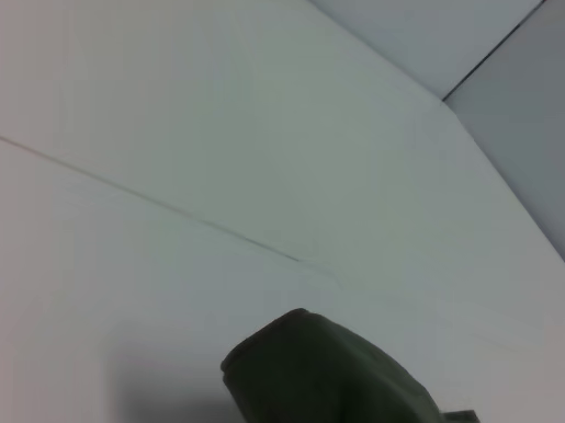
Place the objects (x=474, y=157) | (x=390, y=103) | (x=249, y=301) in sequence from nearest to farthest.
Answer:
(x=249, y=301) < (x=390, y=103) < (x=474, y=157)

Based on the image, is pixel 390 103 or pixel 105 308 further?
pixel 390 103

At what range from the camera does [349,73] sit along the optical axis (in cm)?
79.0

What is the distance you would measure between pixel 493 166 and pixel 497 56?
177 millimetres

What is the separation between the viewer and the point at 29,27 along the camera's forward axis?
0.36 metres

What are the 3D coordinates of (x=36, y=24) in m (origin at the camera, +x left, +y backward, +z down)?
(0.137, -0.370, -0.105)

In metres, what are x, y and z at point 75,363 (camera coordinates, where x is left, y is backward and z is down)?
(0.070, -0.225, 0.052)

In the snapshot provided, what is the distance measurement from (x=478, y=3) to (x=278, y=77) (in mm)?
513

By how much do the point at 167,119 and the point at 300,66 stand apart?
30.4cm

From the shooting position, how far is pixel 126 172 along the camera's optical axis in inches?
12.89

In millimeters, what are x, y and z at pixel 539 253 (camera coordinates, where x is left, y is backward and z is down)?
(-307, -820, 51)

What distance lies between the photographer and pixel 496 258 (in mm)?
681

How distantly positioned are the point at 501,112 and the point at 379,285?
668 millimetres

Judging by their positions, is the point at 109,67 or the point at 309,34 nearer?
the point at 109,67

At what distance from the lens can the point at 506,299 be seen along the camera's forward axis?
605 mm

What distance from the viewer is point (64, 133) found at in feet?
1.03

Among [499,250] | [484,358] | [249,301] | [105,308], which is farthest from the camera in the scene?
[499,250]

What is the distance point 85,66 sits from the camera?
1.226 ft

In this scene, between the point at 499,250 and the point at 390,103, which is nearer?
the point at 499,250

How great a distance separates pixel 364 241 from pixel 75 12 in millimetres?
244

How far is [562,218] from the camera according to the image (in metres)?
0.91

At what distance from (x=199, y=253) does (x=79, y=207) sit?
0.06 meters

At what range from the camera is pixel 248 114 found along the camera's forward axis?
492mm
